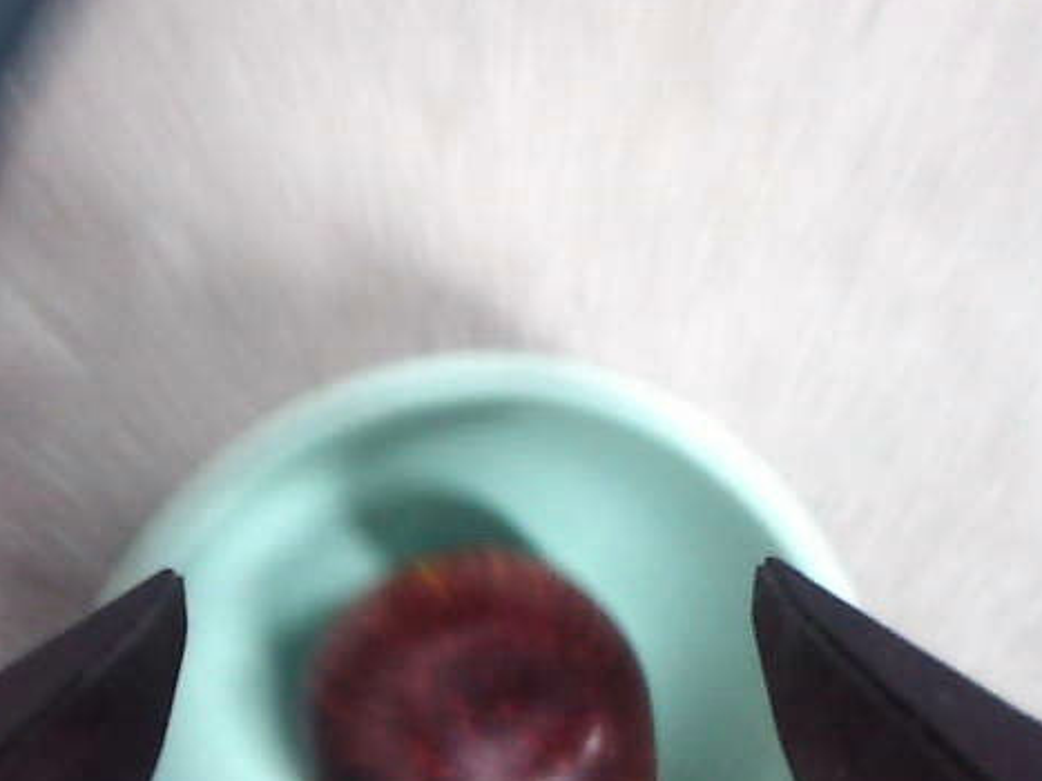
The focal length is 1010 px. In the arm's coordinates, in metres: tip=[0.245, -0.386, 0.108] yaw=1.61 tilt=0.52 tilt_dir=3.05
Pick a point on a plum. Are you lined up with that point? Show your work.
Plum: at (485, 728)
Going straight down, the gripper lands at: (462, 574)
Error right in the picture ≈ 0.002 m
Error up in the picture ≈ -0.021 m
Picture right, in the arm's axes = (cos(yaw), sin(yaw)) = (cos(1.61), sin(1.61)) = (-0.039, 0.999)
Picture up, in the arm's axes = (-sin(yaw), cos(yaw)) = (-0.999, -0.039)
Move = error right × picture right + error up × picture up = 0.002 × (-0.039, 0.999) + (-0.021) × (-0.999, -0.039) = (0.021, 0.003) m
Target = tip + move = (0.245, -0.386) + (0.021, 0.003) = (0.266, -0.383) m
Distance to move = √(0.021² + 0.003²) = 0.021 m
Lined up (within 0.02 m)? 0.021 ≥ 0.02, so no
